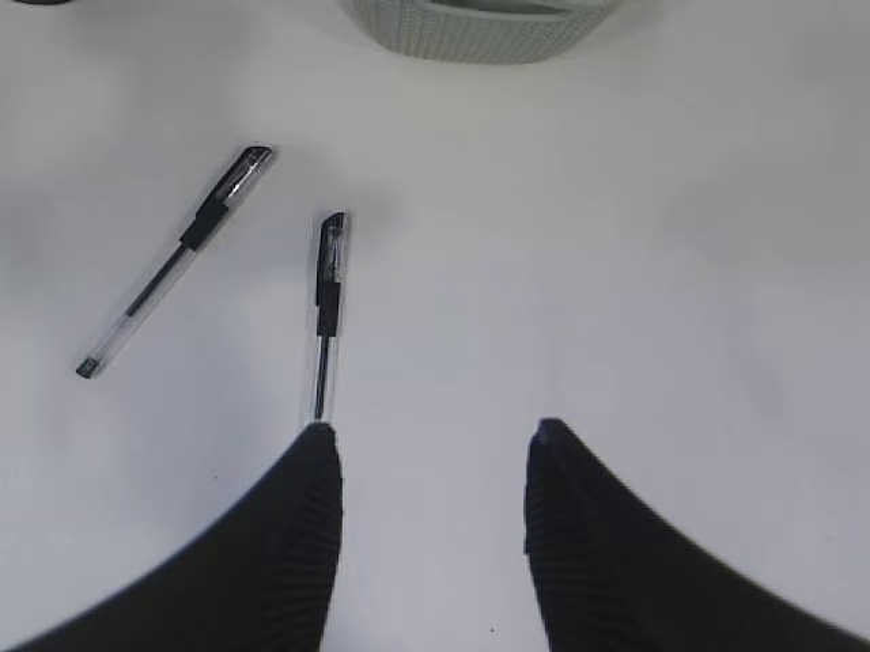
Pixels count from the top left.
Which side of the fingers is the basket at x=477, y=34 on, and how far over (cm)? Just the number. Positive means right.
2.8

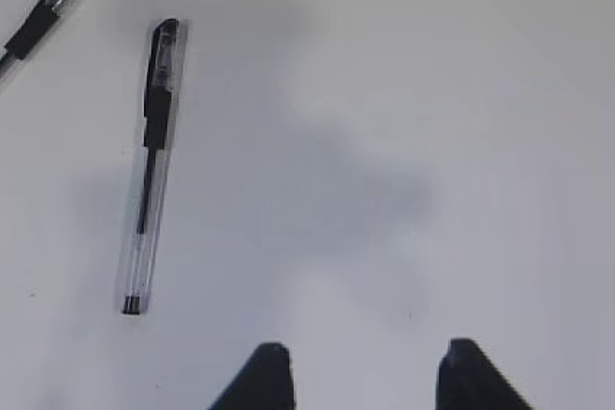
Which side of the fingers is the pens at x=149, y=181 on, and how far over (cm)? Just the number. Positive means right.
-10.1

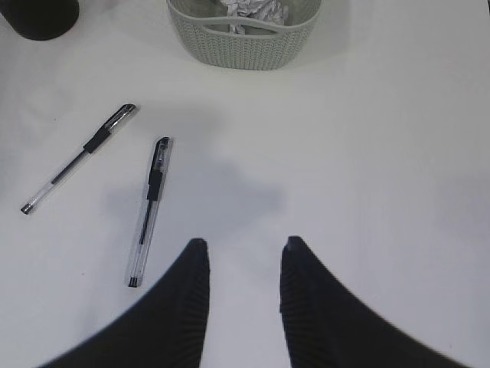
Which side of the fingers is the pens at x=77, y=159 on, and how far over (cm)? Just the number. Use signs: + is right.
-16.3

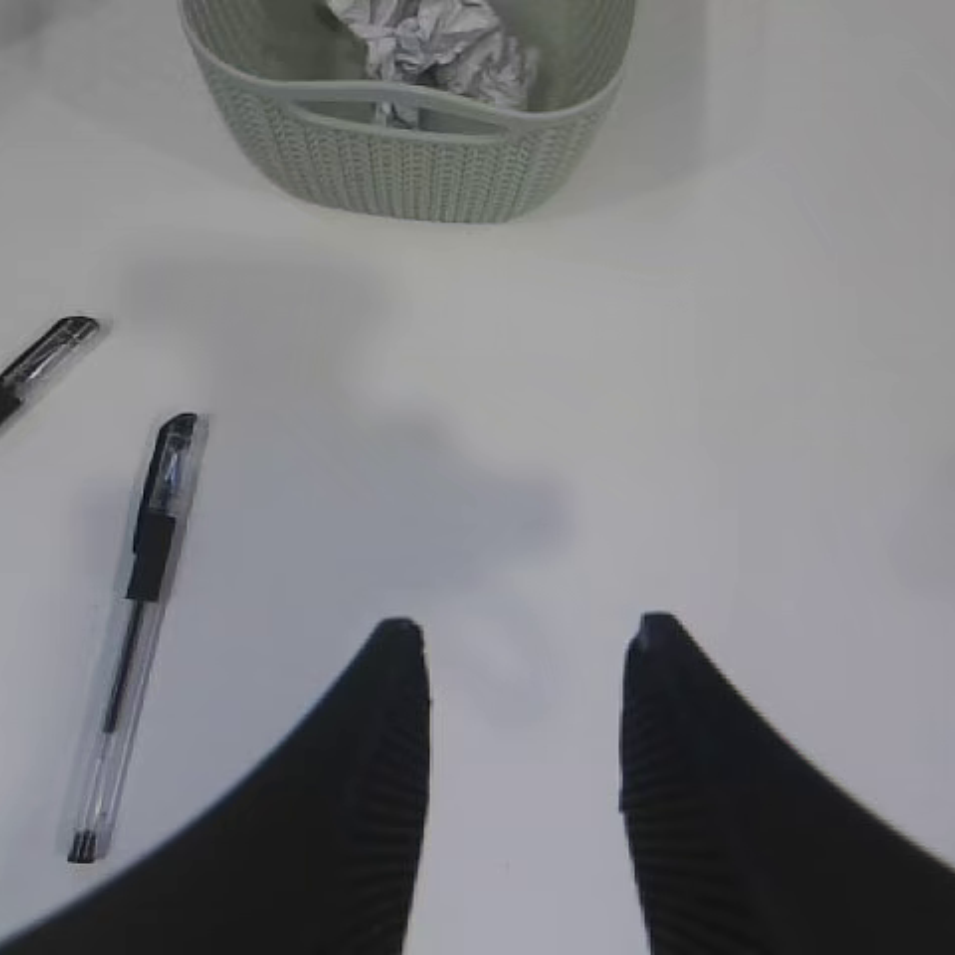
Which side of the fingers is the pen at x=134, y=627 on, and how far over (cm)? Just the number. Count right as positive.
-12.9

